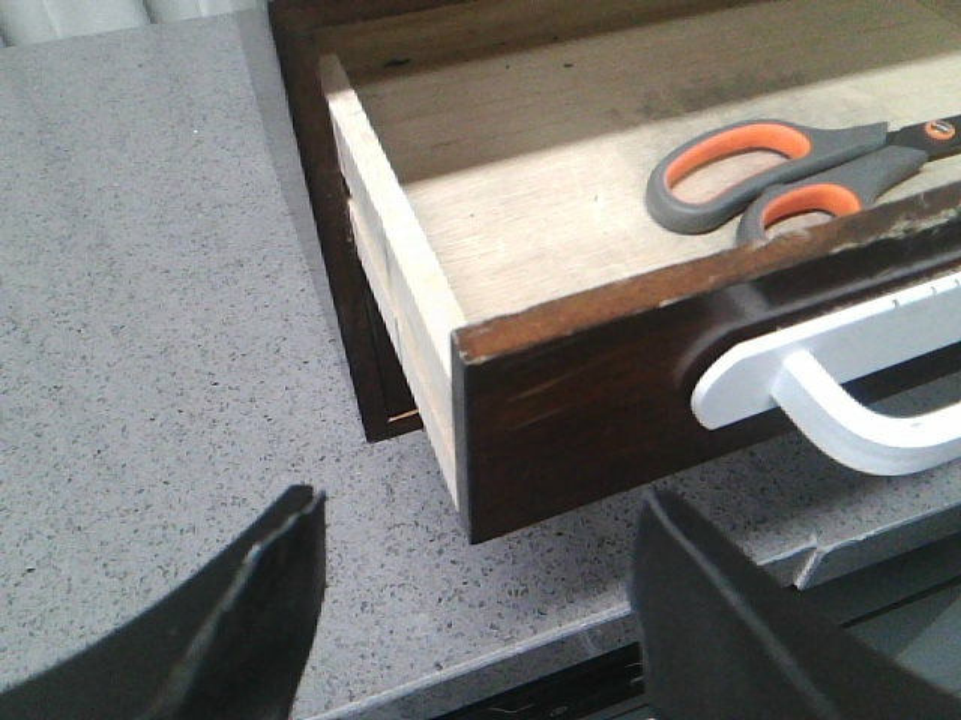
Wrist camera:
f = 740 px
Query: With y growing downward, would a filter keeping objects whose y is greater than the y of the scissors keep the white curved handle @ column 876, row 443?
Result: yes
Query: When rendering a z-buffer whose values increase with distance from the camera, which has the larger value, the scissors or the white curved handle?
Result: the scissors
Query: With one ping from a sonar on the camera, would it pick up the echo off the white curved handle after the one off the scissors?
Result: no
